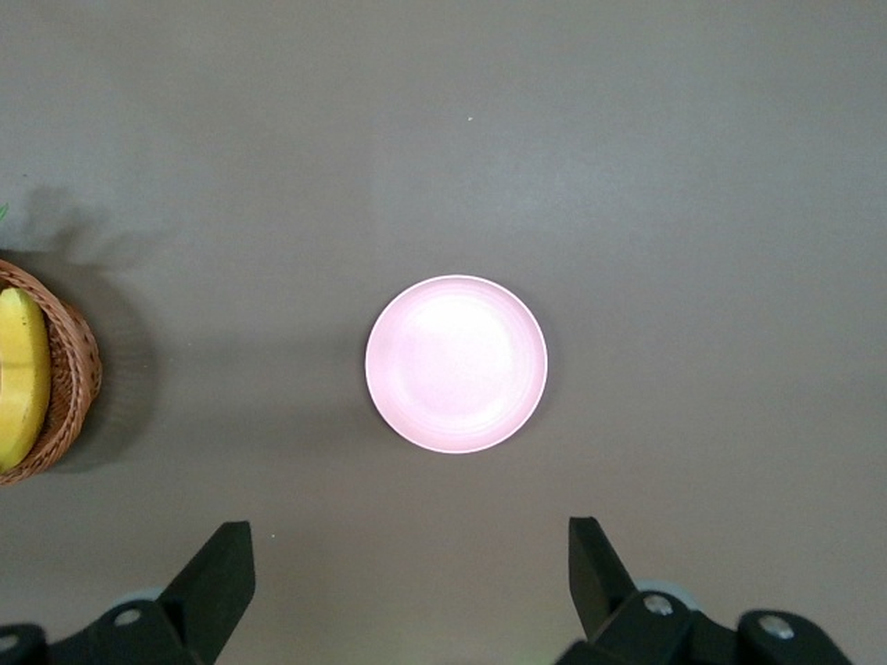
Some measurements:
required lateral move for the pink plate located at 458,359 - right
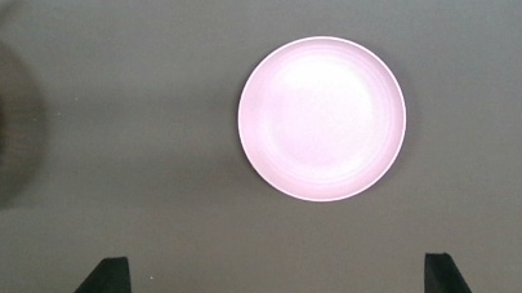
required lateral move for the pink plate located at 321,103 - right
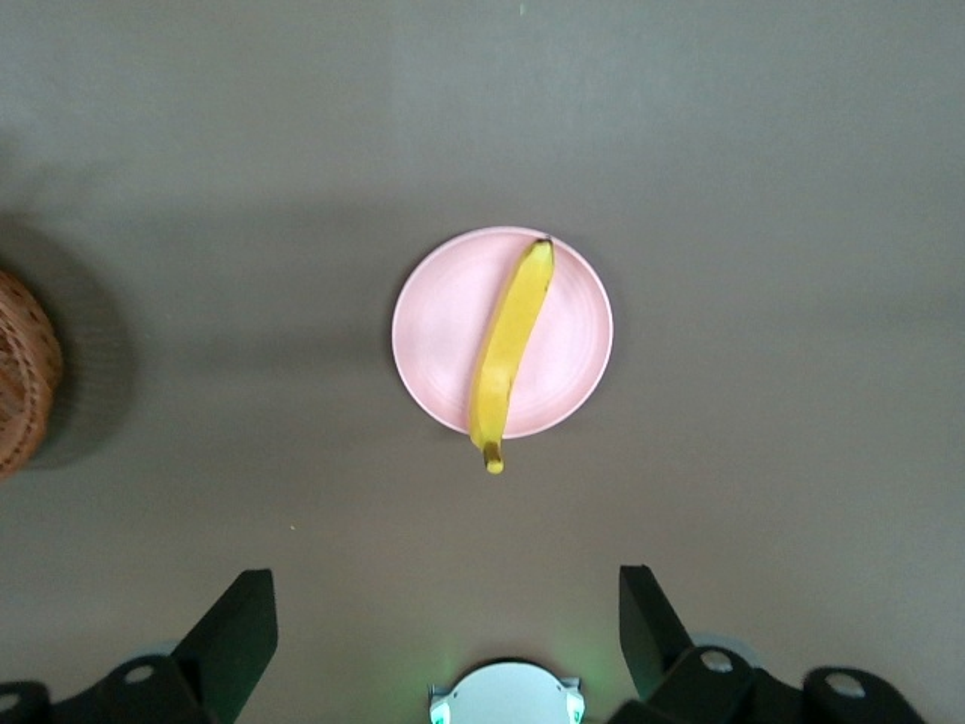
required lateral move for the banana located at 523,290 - right
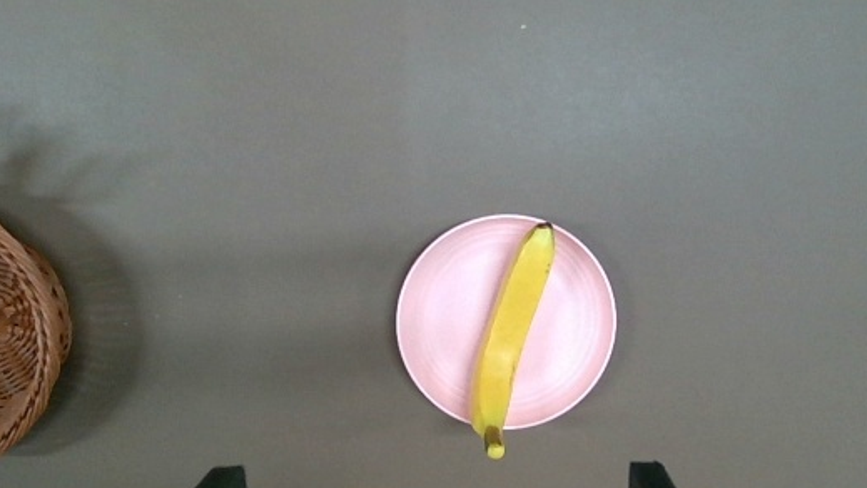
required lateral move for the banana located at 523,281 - right
